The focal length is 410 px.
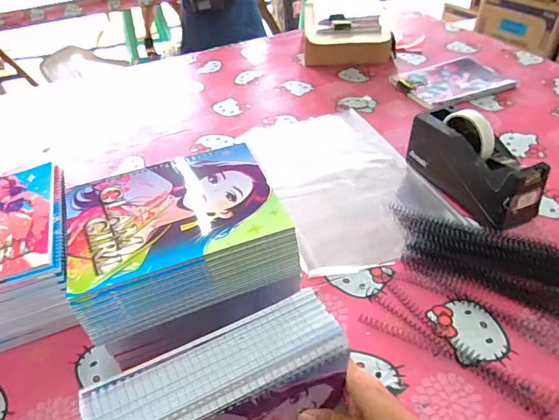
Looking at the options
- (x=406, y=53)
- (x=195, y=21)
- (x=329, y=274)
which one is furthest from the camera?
(x=195, y=21)

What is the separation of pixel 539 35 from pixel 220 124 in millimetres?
1651

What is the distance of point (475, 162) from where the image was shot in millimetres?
600

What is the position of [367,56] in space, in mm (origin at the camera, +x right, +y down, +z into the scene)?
(216, -378, 1028)

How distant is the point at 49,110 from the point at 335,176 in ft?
2.450

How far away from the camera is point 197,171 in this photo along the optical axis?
0.426 metres

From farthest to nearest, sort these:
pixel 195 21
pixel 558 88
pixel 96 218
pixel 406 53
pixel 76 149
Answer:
pixel 195 21, pixel 406 53, pixel 558 88, pixel 76 149, pixel 96 218

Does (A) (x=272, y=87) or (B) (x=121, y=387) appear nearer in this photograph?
(B) (x=121, y=387)

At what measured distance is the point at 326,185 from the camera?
2.223ft

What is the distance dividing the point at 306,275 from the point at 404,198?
0.213 meters

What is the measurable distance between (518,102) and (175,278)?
81.6cm

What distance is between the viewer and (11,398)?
43.3 cm

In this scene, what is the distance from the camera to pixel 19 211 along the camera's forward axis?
485 millimetres

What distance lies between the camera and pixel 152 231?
37.0 cm

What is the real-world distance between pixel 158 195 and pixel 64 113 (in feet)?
2.367

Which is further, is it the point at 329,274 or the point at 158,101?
the point at 158,101

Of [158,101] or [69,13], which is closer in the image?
[158,101]

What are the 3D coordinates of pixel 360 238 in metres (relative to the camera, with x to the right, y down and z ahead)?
(0.116, 0.041, 0.597)

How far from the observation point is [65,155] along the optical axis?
2.558 ft

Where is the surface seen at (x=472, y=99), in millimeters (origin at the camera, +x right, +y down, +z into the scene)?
(402, -232, 886)

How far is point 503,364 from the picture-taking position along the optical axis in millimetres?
455

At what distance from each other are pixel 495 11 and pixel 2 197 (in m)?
2.171

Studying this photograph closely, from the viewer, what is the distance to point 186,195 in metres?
0.402
